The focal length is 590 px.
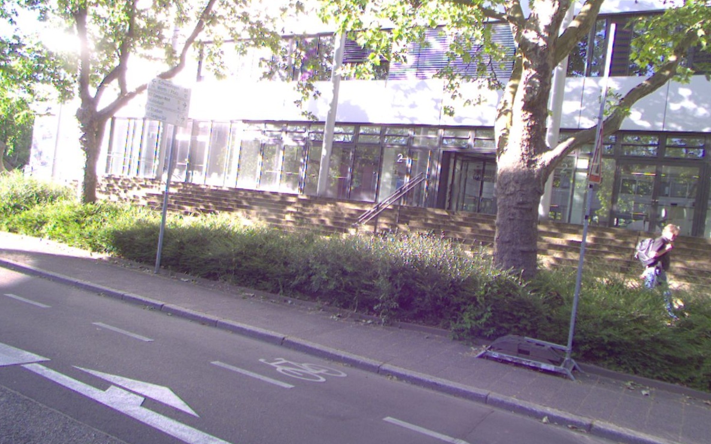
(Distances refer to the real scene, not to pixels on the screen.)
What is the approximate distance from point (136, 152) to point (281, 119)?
426 inches

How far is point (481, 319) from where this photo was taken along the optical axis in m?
8.24

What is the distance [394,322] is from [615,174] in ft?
72.2

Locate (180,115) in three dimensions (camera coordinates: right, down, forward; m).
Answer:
(-3.34, -1.97, 11.20)

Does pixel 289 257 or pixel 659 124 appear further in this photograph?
pixel 659 124

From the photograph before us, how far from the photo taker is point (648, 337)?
24.0 feet

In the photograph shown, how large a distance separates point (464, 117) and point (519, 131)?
13636 millimetres

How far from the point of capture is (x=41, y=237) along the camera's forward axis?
13.5 m

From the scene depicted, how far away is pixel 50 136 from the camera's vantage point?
3510cm

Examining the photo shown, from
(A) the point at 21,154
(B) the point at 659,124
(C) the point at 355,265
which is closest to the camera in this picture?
(C) the point at 355,265

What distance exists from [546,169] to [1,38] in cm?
2052

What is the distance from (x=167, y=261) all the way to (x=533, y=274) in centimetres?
684

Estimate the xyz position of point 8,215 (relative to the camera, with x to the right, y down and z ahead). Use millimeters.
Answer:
(-8472, -145, 14136)

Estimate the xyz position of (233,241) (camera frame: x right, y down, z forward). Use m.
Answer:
(-2.35, 0.36, 11.29)

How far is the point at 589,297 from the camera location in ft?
26.6

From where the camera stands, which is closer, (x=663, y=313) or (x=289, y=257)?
(x=663, y=313)

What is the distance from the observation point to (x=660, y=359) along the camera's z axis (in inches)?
287

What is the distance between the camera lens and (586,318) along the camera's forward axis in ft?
26.1

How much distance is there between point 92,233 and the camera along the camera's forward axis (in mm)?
12549

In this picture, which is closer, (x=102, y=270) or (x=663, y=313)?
(x=663, y=313)

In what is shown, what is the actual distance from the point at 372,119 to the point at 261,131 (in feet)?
19.3

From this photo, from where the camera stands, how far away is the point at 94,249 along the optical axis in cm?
1256

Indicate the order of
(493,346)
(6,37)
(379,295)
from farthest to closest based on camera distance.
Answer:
(6,37) > (379,295) > (493,346)
